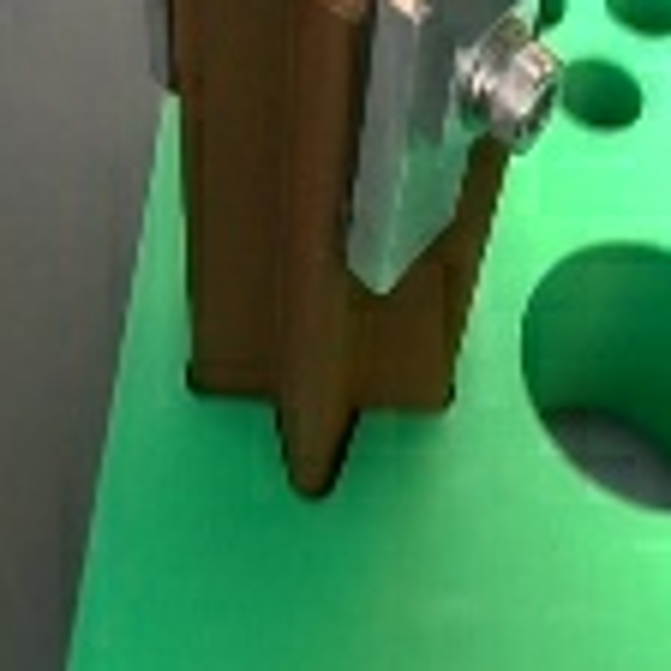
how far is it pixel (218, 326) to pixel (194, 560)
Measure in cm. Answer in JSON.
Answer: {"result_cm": 3.3}
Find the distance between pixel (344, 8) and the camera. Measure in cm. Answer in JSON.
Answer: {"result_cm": 11.9}
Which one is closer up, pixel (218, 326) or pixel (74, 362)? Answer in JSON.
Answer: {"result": "pixel (218, 326)"}
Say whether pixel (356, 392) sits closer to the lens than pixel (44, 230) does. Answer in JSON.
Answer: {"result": true}
